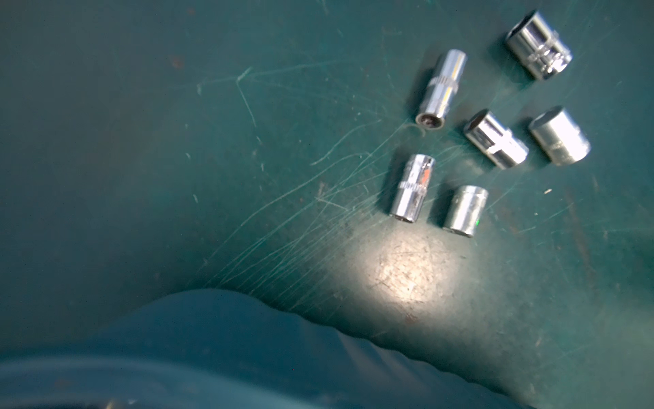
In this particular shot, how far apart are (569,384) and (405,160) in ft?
0.498

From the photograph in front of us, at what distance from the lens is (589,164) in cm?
11.5

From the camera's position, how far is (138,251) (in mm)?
85

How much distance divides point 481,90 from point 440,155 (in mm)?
33

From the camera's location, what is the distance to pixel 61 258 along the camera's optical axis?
0.081m

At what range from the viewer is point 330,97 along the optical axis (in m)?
0.092

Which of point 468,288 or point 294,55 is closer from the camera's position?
point 294,55

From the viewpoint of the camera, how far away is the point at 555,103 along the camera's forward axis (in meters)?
0.109

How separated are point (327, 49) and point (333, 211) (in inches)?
2.36

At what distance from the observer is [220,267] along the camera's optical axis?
0.090m

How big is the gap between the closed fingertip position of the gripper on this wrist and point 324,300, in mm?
15

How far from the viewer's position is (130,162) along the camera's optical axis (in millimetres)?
82

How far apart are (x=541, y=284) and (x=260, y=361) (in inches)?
5.48

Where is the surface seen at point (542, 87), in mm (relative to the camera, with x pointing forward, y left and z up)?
(107, -102, 55)

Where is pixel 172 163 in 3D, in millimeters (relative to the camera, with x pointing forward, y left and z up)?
(84, 56, 17)

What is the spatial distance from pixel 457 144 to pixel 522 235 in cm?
5.5

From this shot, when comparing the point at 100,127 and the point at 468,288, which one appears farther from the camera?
the point at 468,288

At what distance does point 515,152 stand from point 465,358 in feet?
0.306

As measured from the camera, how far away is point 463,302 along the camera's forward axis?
0.360ft

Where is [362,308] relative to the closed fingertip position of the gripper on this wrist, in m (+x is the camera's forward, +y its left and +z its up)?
(0.006, -0.017, 0.010)

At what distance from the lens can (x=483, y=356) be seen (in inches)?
4.50

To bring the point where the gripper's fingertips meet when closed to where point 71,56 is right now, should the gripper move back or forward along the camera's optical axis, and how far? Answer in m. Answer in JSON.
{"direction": "back", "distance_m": 0.018}

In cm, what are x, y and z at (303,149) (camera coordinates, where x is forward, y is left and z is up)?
(9.2, 0.8, 2.3)

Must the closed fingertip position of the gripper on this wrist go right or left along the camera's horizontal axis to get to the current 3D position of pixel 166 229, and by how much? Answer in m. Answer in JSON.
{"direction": "left", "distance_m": 0.059}
